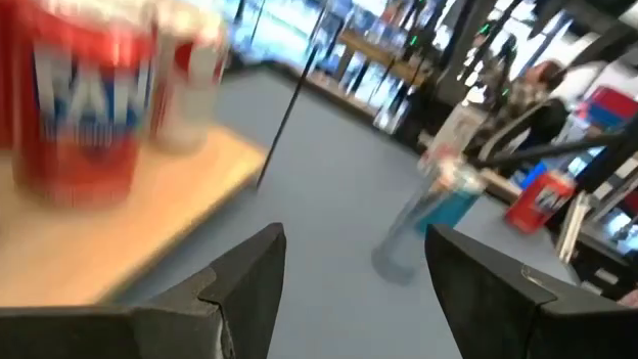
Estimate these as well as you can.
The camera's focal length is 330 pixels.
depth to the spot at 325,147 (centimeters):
58.6
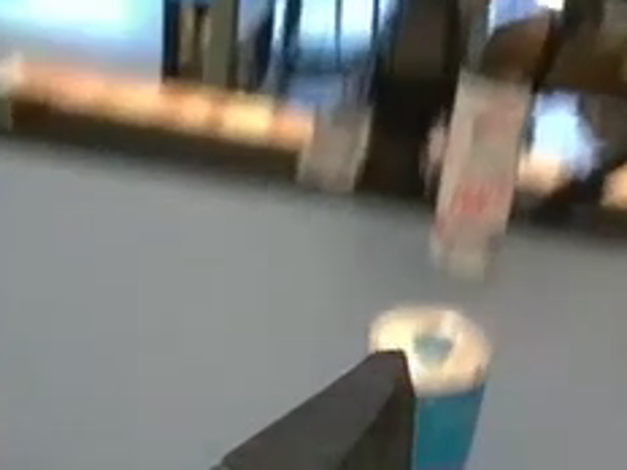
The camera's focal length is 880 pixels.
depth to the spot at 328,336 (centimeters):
62.5
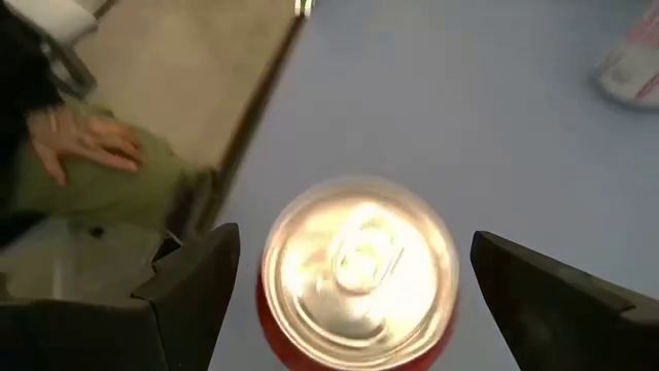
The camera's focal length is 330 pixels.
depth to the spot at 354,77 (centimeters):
31.5
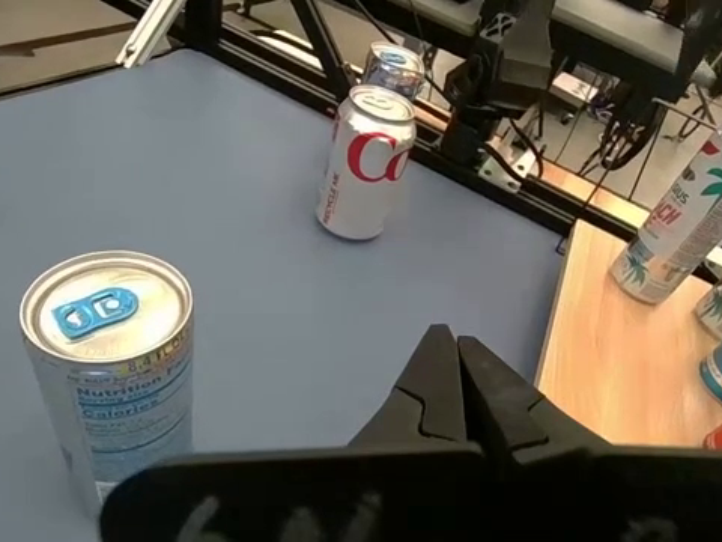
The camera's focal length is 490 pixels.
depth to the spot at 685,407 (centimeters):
33.5
